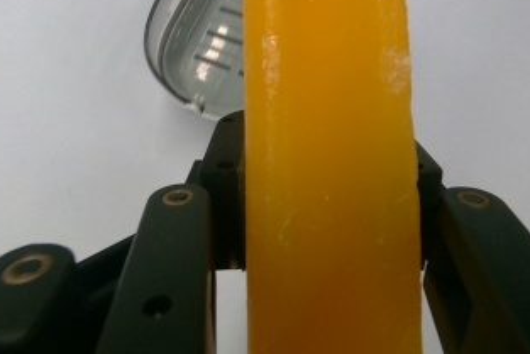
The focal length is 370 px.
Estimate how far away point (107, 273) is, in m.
0.071
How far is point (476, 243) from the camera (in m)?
0.064
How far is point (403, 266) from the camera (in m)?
0.072
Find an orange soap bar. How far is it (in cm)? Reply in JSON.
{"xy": [334, 222], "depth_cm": 7.2}
